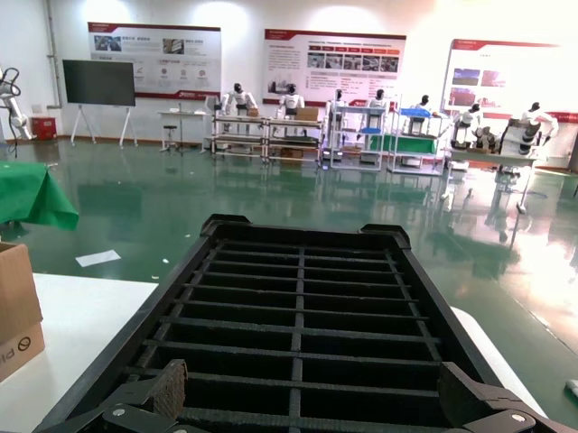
### From the point at 244,349, how far is the point at 105,325? Answer in metres. Tell me briefly.
Best guess: 0.35 metres.

### Which has more distance from the camera: the point at 105,325 or the point at 421,50? Tell me briefly.
the point at 421,50

### Can you tell how far the point at 88,119 is from the camera? Answer in metres. Tell me briefly.
I'd estimate 6.64 metres.

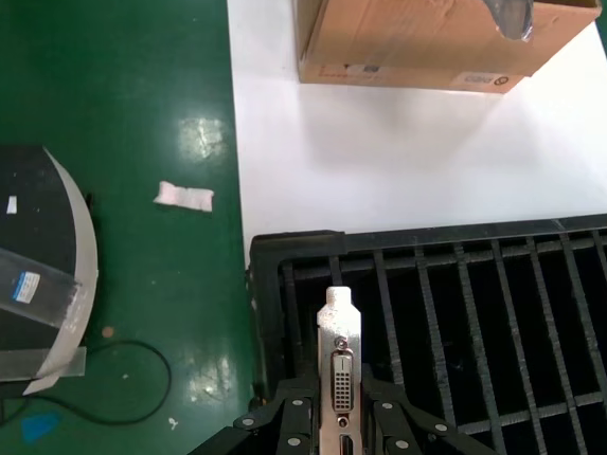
### From the point at 400,163, how far is the point at 122,26? Answer in metres. Tell me briefly.
Best guess: 1.00 metres.

### Which has more distance from the camera: the point at 122,26 or the point at 400,163? Tell me briefly.
the point at 122,26

### Can you tell how far the point at 501,51 is from the camera? Answer in metres. Tell me briefly.
I'd estimate 0.47 metres.

